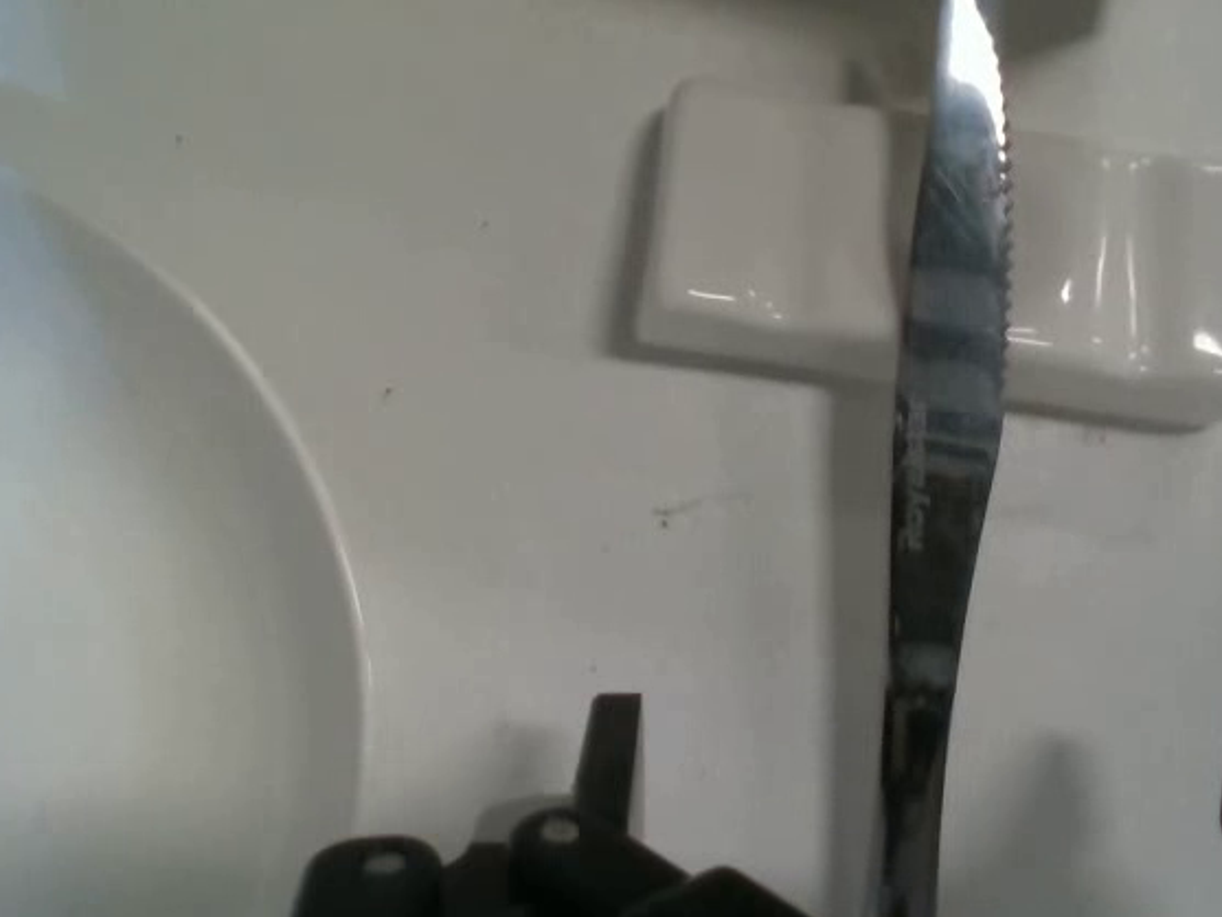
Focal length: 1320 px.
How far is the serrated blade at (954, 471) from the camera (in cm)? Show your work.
True size ≈ 1.5 cm
Endpoints: (893, 468), (992, 473)
Size in the image = √((992 − 893)² + (473 − 468)²) = 99 px
Depth = focal length × true size ÷ size in the image = 1320 × 1.5 ÷ 99 = 20.0 cm
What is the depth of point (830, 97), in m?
0.237
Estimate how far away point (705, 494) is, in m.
0.224
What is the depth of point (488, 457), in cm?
22.1
